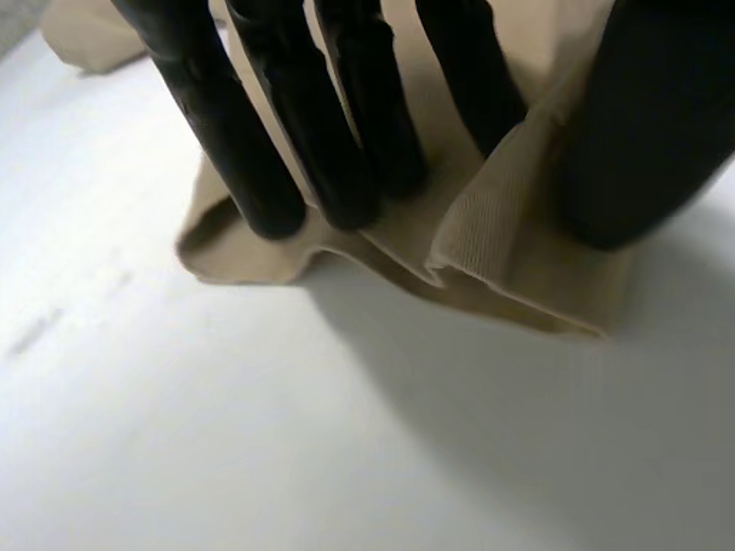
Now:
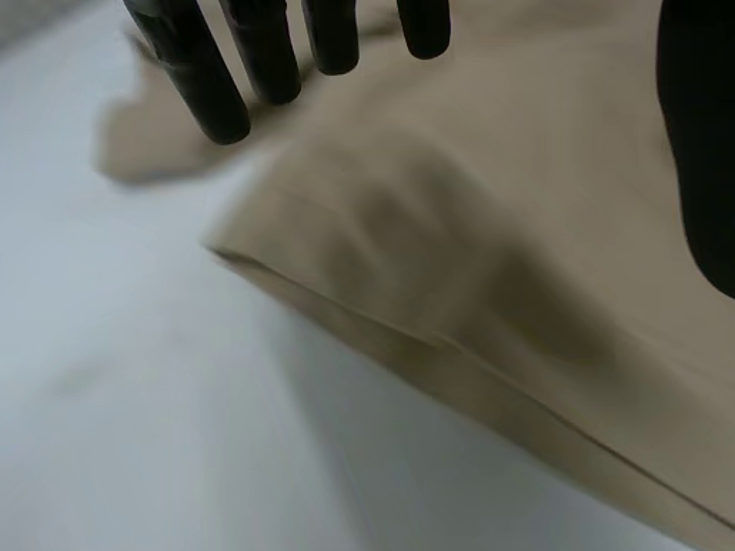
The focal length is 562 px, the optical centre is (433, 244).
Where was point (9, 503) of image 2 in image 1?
out of view
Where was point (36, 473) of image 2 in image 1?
out of view
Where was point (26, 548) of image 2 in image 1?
out of view
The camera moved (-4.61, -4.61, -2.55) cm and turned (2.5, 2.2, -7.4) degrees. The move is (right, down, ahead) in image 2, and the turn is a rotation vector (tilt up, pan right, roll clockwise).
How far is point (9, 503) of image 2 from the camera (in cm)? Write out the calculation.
Match in image 1: out of view, so can't triangulate
Estimated depth ≈ 29.1 cm
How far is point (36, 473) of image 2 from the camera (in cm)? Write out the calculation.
Match in image 1: out of view, so can't triangulate
Estimated depth ≈ 29.4 cm
